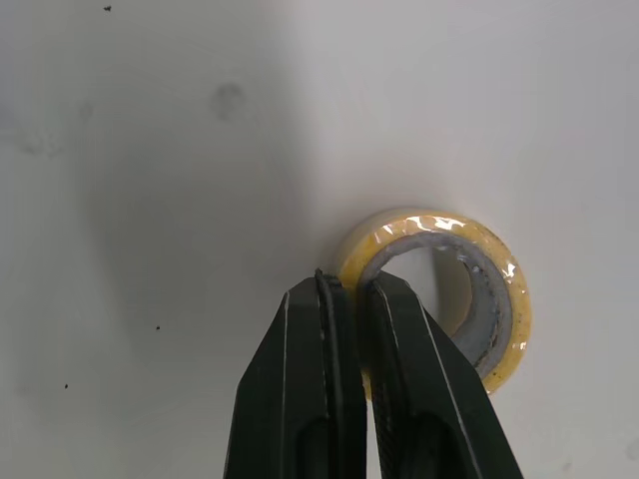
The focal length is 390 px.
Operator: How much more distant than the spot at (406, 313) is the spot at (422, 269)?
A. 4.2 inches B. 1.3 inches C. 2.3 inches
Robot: B
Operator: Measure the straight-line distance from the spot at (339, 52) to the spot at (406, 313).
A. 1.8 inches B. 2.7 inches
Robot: B
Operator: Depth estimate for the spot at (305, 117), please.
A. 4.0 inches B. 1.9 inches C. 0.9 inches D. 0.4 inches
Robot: A
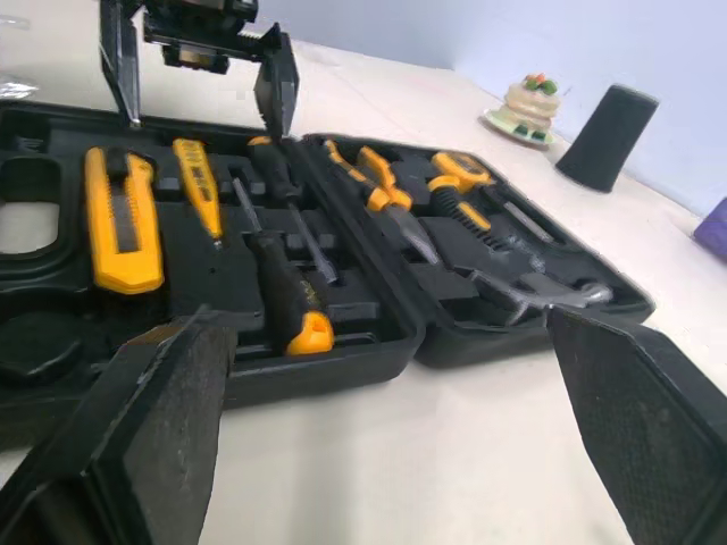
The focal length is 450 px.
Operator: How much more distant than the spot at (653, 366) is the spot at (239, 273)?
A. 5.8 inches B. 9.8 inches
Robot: A
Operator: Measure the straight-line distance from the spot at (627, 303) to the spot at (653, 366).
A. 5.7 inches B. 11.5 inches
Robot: B
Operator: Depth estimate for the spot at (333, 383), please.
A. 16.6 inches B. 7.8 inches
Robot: B
